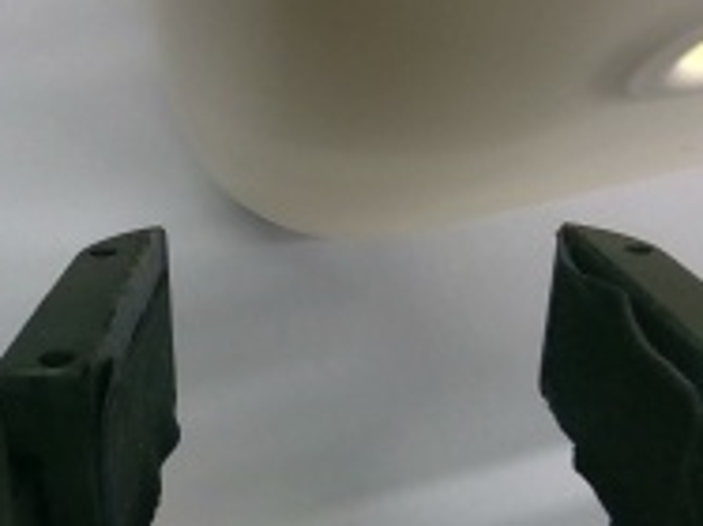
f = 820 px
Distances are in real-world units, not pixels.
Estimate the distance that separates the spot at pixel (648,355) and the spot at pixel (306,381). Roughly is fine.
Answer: 9 centimetres.
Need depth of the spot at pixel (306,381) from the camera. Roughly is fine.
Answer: 16 centimetres.
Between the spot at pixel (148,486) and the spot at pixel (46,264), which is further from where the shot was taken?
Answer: The spot at pixel (46,264).
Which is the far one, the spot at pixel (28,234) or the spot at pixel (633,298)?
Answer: The spot at pixel (28,234).
